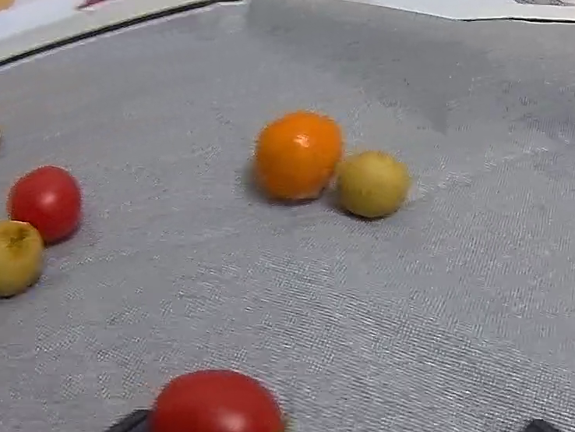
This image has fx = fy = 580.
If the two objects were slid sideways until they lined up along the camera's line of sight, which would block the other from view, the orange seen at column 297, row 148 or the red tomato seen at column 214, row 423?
The red tomato
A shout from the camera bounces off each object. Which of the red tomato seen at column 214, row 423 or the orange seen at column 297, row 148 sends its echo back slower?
The orange
